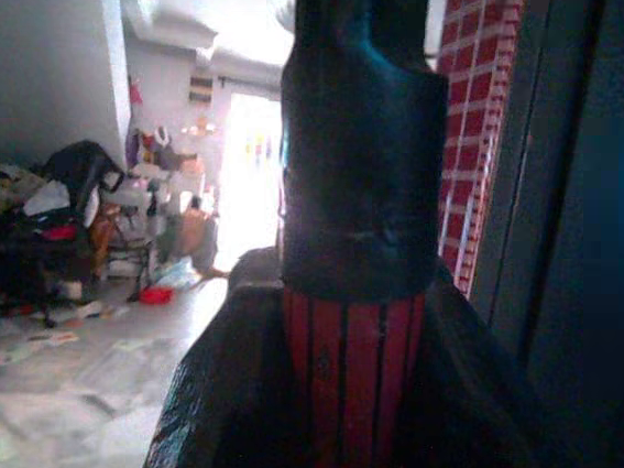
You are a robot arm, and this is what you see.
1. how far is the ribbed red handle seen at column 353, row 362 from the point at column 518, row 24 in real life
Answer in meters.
0.669
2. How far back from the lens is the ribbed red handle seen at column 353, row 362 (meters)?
0.060
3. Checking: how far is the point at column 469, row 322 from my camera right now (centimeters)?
6.4
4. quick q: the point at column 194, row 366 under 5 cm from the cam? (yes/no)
no
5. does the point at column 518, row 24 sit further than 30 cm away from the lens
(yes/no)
yes
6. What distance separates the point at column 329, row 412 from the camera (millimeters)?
63
